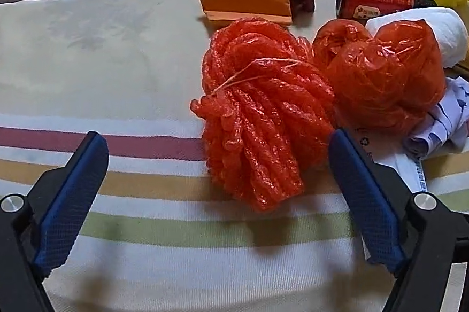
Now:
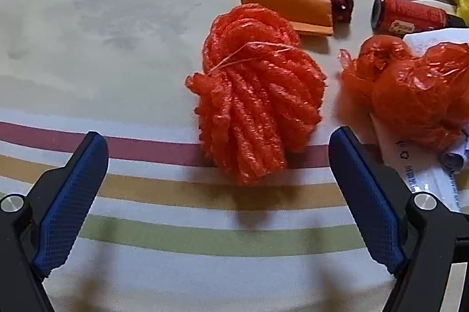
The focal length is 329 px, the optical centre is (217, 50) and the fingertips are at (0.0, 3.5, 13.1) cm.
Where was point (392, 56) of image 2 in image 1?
[347, 39]
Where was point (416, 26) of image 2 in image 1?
[382, 10]
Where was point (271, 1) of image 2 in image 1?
out of view
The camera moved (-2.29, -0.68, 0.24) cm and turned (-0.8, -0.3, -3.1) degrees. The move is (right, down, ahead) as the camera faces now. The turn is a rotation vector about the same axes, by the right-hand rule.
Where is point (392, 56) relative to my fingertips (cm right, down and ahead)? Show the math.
Same point in image 1: (347, 39)
Lens distortion: too large to triangulate
Depth by eye ≈ 14.2 cm
Right of the camera ≈ 8.4 cm
Down from the camera ≈ 0.3 cm
From the fingertips = (right, down, depth) − fingertips = (8.4, 0.3, 14.2) − (0.0, 3.5, 13.1) = (8.4, -3.2, 1.1) cm
Between the fingers? no
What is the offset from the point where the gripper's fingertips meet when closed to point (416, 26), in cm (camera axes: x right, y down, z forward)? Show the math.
Same point in image 1: (382, 10)
Lens distortion: too large to triangulate
Depth by eye ≈ 18.7 cm
Right of the camera ≈ 13.1 cm
Down from the camera ≈ -1.5 cm
From the fingertips = (right, down, depth) − fingertips = (13.1, -1.5, 18.7) − (0.0, 3.5, 13.1) = (13.1, -5.0, 5.6) cm
Between the fingers? no
